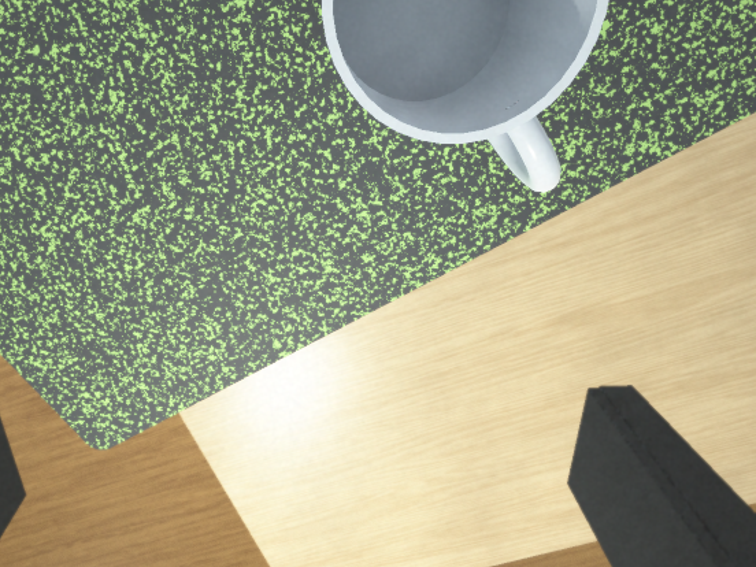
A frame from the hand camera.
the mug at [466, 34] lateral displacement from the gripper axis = right: 6.5 centimeters
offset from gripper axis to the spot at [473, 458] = right: 9.5 centimeters, then down: 17.6 centimeters
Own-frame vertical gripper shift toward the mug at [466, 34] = up
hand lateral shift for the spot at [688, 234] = right: 18.1 centimeters
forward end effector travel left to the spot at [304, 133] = 18.5 centimeters
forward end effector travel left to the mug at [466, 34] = 18.0 centimeters
